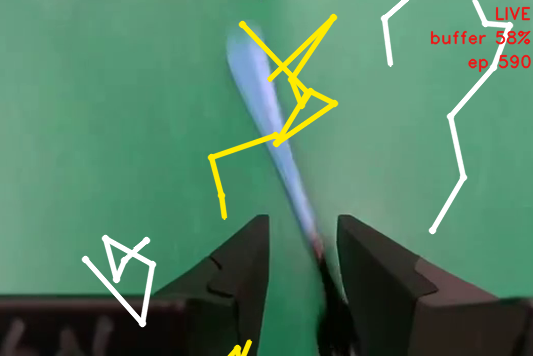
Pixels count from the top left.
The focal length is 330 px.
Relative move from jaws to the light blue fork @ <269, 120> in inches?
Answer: left: 0.5 in; up: 1.0 in; forward: 2.0 in
